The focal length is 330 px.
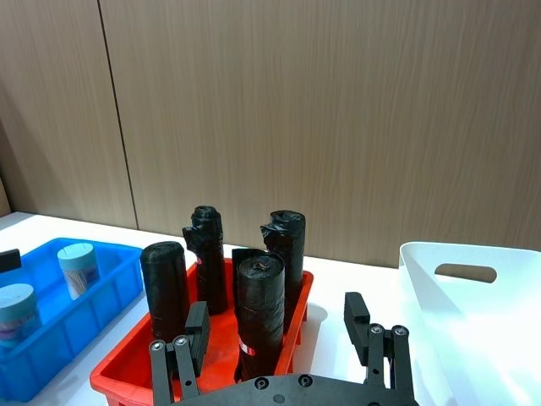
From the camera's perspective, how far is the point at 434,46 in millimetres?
469

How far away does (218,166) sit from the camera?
651 millimetres

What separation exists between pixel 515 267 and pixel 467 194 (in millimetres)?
132

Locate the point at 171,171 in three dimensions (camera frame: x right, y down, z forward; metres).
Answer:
(-0.203, -0.066, 0.690)

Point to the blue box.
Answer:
(106, 296)

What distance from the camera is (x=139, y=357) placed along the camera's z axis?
0.368 m

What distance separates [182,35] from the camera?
0.583 m

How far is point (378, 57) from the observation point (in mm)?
497

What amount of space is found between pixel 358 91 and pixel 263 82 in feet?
0.525

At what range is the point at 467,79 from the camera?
0.470 m

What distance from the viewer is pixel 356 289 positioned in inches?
21.70

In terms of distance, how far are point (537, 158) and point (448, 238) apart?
0.172m

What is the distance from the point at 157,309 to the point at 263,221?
337mm

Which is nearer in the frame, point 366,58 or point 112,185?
point 366,58

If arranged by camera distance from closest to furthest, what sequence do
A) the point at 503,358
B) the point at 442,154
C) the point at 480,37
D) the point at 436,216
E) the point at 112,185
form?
the point at 503,358
the point at 480,37
the point at 442,154
the point at 436,216
the point at 112,185

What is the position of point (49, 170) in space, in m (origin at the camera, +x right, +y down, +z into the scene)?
(-0.531, -0.080, 0.798)

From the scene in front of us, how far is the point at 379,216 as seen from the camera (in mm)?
583

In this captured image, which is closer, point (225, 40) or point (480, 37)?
point (480, 37)
